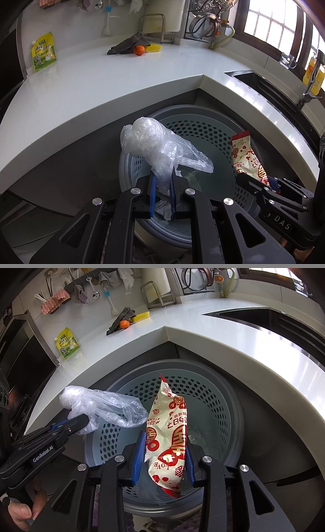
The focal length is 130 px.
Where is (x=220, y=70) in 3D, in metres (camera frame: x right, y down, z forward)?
(0.162, -0.183, 0.290)

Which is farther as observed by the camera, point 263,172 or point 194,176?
point 194,176

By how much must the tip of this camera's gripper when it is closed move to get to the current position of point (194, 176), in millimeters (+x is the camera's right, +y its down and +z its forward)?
(100, 92, 238)

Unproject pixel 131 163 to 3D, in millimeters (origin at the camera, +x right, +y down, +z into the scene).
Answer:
(-46, 41, 175)

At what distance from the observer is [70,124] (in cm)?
12.1

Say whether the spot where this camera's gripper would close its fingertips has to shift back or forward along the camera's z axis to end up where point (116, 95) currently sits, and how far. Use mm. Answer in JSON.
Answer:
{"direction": "forward", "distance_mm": 21}

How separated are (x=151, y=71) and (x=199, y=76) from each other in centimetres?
10.1

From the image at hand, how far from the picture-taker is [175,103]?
0.258m

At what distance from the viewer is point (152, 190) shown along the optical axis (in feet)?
0.267

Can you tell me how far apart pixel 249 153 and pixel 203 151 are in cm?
18.8

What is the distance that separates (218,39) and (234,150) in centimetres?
79.0

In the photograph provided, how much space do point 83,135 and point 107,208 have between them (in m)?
0.117

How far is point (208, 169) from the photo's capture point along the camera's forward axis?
141 millimetres

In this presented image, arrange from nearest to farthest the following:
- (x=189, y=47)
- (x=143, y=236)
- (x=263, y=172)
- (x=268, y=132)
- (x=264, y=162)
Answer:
(x=263, y=172), (x=268, y=132), (x=264, y=162), (x=143, y=236), (x=189, y=47)

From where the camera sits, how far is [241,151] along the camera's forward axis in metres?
0.157

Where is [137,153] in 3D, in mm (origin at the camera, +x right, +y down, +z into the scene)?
(-21, 14, 101)

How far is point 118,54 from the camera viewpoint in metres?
0.298

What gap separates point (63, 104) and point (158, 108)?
16.9cm

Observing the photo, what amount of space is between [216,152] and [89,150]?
0.970ft

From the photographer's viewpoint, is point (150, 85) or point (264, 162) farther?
point (264, 162)

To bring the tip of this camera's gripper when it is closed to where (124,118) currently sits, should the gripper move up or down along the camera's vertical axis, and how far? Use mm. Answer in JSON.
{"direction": "up", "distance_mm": 61}

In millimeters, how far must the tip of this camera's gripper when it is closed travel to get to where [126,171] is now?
57

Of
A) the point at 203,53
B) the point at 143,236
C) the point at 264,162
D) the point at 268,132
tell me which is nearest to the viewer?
the point at 268,132

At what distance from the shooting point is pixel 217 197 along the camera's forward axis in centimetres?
29.9

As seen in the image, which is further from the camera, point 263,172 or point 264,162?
point 264,162

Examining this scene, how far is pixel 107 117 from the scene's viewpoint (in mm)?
157

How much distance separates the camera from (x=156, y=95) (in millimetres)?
196
